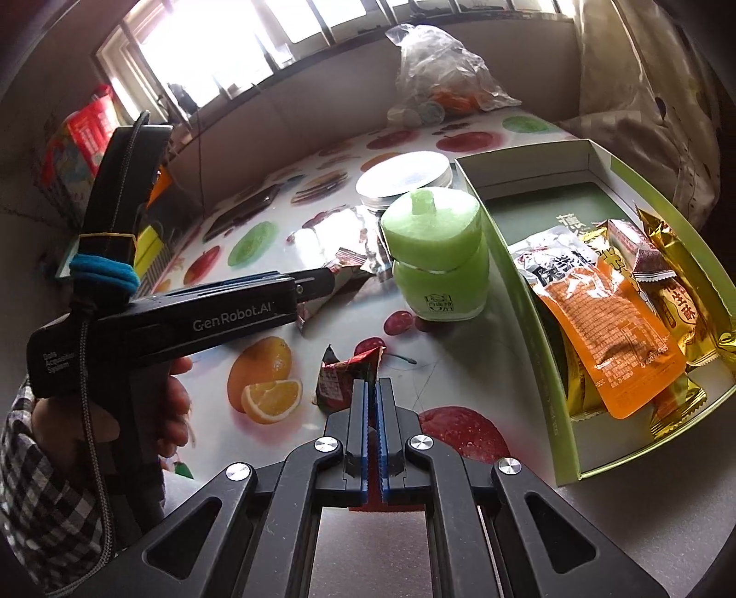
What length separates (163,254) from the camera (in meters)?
0.533

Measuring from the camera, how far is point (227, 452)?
16.7 centimetres

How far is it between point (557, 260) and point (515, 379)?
7.1 centimetres

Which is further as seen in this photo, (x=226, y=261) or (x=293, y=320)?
(x=226, y=261)

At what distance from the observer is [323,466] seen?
0.073 metres

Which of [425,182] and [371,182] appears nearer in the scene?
[425,182]

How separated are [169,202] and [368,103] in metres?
0.569

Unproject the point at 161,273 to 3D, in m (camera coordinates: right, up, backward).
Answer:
(-0.470, 0.092, -0.520)

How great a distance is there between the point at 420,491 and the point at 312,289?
0.418ft

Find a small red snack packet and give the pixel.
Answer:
(335,382)

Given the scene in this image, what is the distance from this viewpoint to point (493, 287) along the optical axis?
16.6 cm

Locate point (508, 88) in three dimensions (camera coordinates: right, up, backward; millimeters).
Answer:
(312, 495, -417)

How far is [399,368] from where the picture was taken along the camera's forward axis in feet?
0.526

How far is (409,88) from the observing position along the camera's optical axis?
372 mm

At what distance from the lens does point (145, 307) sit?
7.7 centimetres

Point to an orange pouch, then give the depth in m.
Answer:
(606,331), 0.091 m

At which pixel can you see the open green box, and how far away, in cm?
(520, 294), 12.8 cm

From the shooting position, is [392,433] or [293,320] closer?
[392,433]

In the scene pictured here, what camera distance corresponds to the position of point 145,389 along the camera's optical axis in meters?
0.086

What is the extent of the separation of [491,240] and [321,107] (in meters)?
0.555
